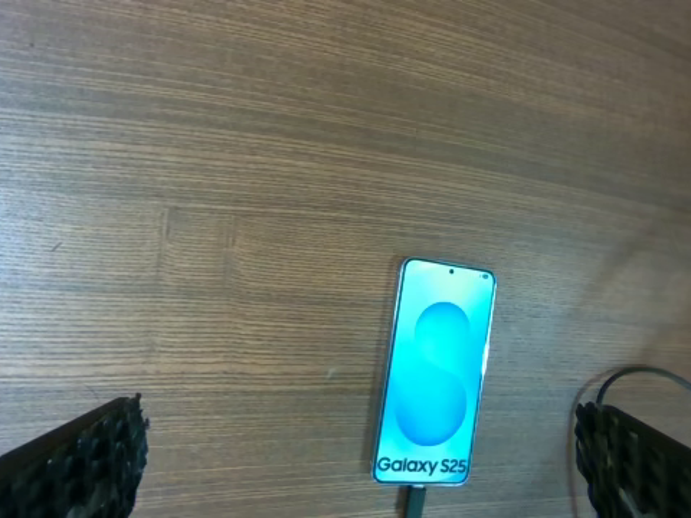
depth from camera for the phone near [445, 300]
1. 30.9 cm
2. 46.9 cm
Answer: 1
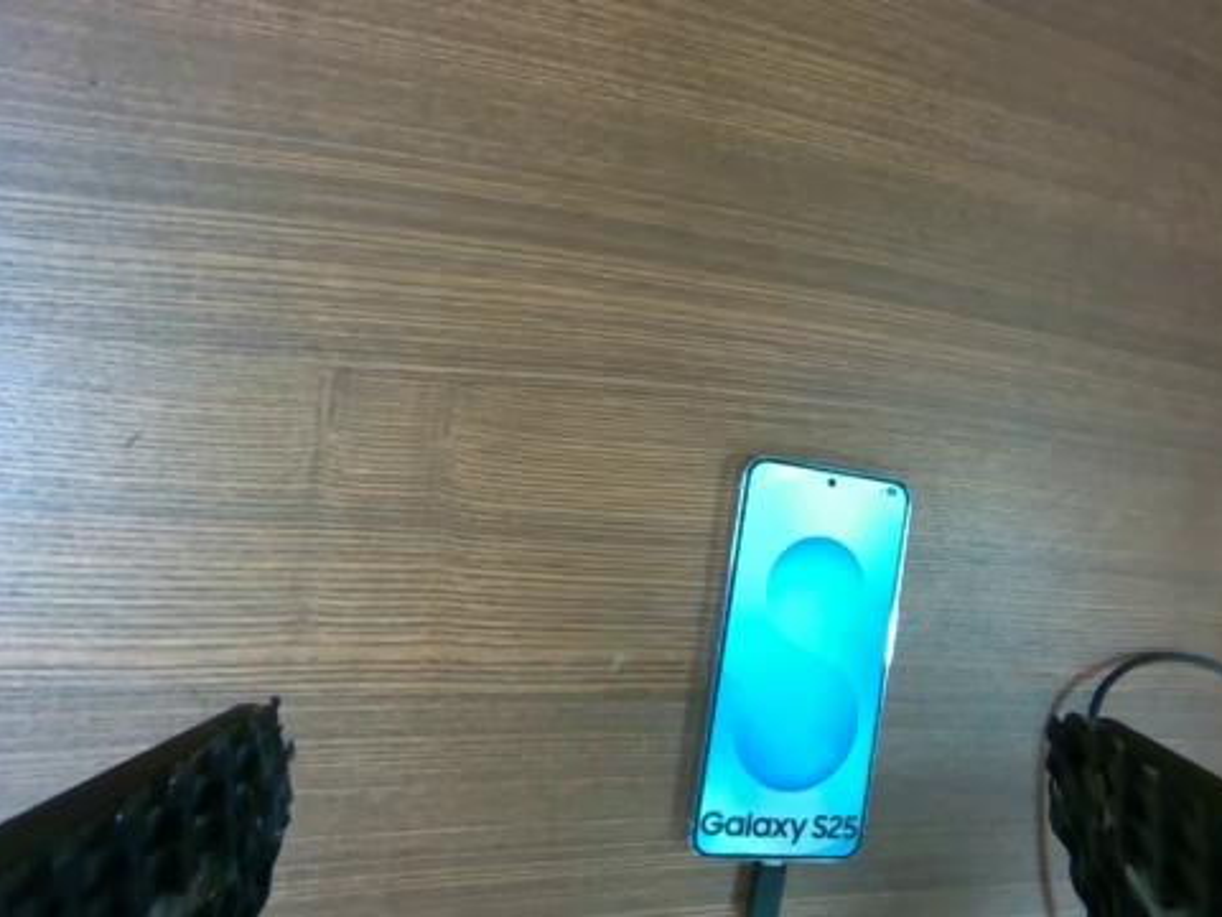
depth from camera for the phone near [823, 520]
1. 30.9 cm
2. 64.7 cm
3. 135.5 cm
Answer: 1
